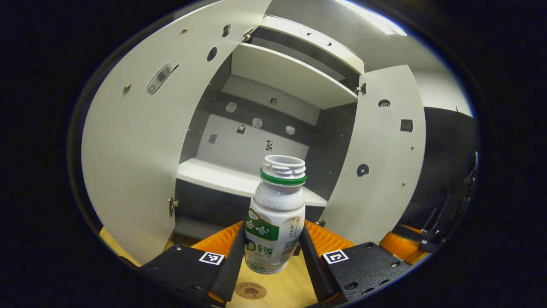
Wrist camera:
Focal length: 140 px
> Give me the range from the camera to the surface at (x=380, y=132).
305 millimetres.
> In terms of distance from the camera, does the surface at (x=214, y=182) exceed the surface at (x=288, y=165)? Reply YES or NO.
YES.
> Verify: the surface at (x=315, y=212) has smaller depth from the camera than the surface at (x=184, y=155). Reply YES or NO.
NO.
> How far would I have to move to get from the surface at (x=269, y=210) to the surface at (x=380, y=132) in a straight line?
403 millimetres.
